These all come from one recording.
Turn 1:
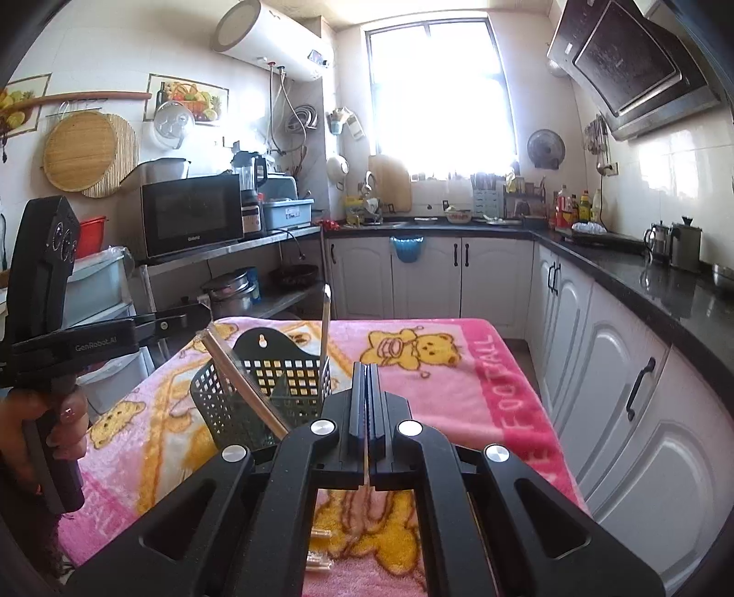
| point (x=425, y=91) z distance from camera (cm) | 176 |
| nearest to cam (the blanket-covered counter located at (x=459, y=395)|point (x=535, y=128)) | blanket-covered counter located at (x=459, y=395) |
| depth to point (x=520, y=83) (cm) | 136 |
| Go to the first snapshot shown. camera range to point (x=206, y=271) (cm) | 134 |
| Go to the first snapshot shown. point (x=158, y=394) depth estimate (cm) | 44 |
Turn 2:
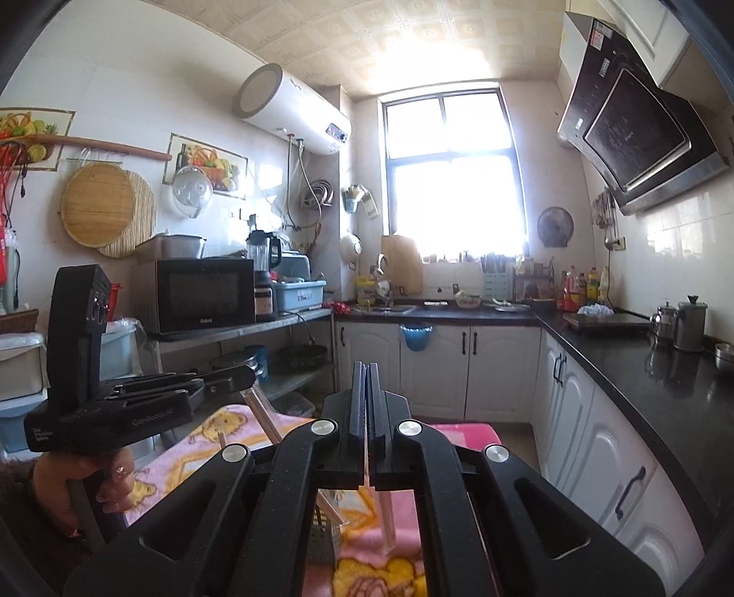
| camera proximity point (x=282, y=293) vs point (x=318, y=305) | point (x=282, y=293) |
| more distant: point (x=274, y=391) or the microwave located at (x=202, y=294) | point (x=274, y=391) |
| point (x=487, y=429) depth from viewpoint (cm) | 64 |
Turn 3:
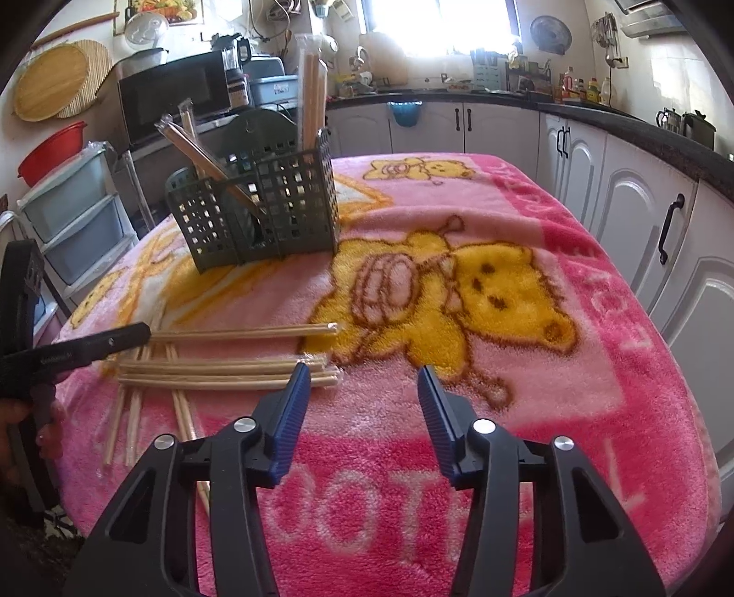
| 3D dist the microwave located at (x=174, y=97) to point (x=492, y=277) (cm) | 104 |
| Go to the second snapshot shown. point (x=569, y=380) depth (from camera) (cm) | 79 |
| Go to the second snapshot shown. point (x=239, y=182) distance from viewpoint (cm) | 148 |
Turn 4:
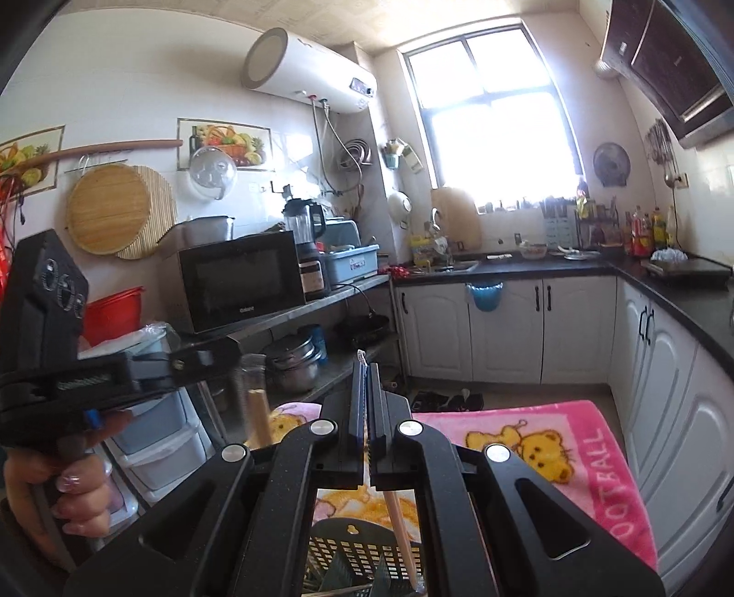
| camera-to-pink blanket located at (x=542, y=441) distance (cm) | 41 |
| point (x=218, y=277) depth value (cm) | 77 |
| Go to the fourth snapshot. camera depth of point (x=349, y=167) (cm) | 173 |
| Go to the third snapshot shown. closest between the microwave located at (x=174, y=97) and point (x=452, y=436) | point (x=452, y=436) |
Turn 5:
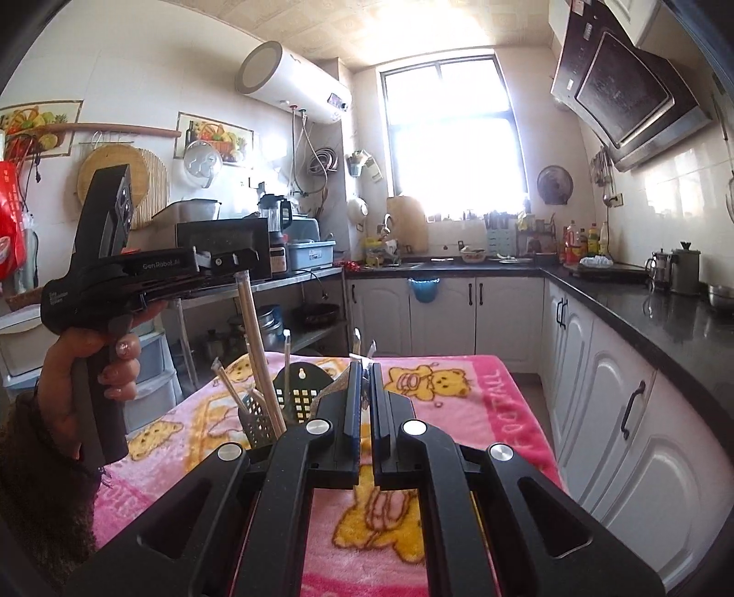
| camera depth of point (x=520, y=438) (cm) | 38 |
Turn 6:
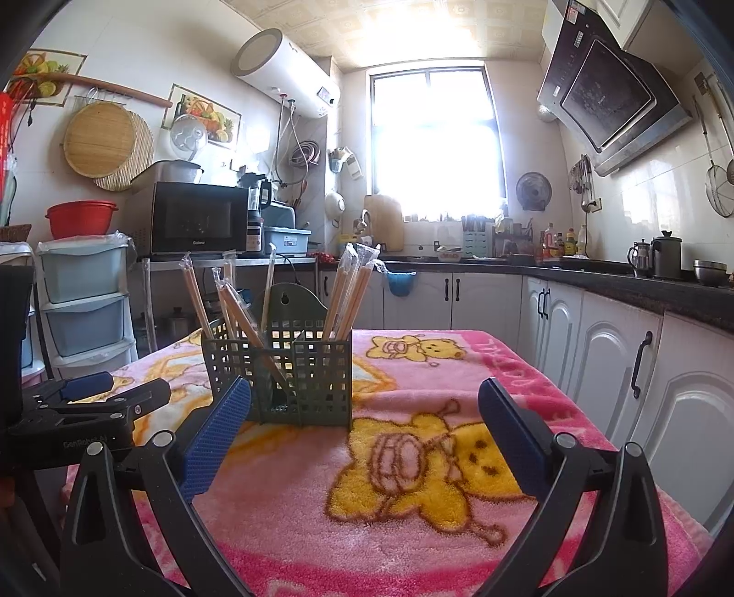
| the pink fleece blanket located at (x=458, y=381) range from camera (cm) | 42 |
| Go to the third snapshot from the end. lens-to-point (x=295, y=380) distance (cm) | 105 |
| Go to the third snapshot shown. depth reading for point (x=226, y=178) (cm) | 23 |
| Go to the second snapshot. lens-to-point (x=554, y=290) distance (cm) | 157 |
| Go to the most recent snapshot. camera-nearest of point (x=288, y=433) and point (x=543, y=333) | point (x=288, y=433) |
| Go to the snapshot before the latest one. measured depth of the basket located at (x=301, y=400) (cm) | 43 |
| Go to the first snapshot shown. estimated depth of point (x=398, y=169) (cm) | 196 |
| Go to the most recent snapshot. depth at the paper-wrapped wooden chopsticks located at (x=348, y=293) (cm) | 27 |
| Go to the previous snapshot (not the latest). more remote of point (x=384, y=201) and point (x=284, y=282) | point (x=384, y=201) |
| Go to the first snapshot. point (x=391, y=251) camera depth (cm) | 161 |
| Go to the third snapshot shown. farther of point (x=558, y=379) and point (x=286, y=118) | point (x=286, y=118) |
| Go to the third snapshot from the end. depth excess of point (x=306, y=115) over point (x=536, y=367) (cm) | 29 |
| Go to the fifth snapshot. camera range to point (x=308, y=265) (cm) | 162 |
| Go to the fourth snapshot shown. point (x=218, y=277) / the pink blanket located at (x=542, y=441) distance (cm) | 92 |
